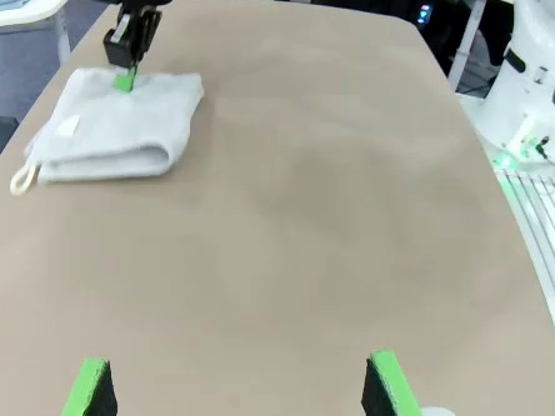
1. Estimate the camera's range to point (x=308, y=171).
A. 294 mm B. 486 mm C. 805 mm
B
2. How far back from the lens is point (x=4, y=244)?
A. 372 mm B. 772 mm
A
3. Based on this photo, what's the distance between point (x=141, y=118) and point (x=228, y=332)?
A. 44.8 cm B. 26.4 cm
B
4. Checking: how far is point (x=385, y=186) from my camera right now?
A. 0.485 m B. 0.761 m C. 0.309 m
A
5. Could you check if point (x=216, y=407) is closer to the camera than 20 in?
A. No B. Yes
B
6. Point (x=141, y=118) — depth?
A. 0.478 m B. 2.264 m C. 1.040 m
A
